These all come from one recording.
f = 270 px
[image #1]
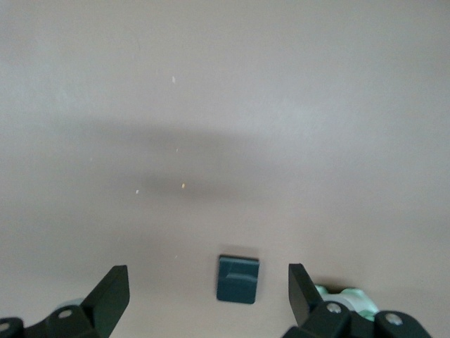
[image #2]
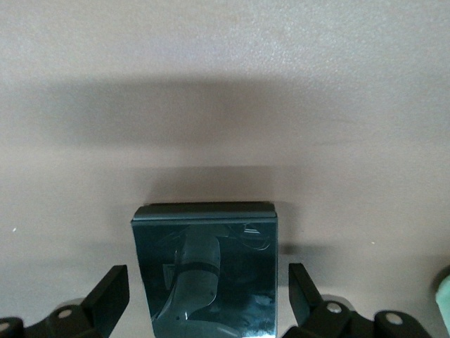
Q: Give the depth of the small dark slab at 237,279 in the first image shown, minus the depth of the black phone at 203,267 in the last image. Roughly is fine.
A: 14in.
